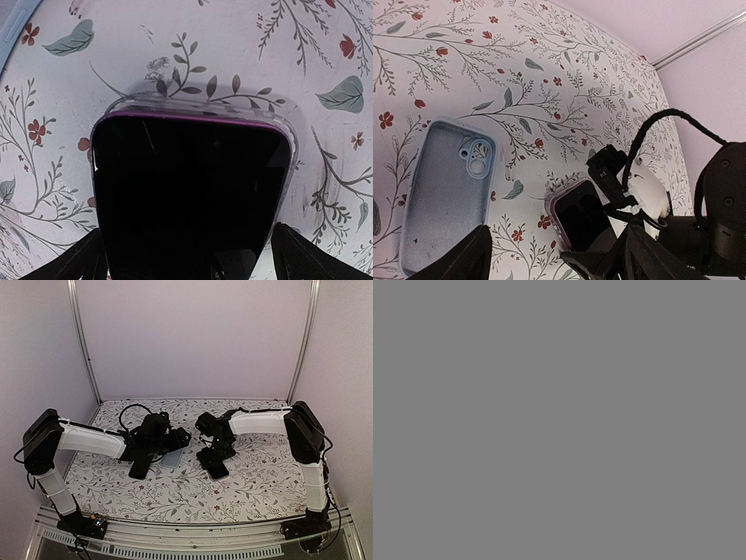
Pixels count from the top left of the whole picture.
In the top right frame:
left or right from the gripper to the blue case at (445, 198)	Left
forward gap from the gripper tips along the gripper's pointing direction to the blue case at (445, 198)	5.2 centimeters
